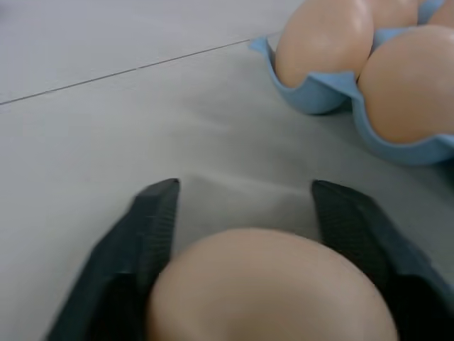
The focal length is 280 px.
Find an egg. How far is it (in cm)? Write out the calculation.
Location: (246, 284)
Opposite edges: (155, 284), (372, 284)
Size in the image = 372 - 155 = 217 px
True size ≈ 4.8 cm
Depth = focal length * true size / size in the image = 280 * 4.8 / 217 = 6.2 cm
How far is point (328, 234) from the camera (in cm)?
9.0
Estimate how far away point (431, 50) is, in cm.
8.6
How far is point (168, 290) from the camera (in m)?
0.06
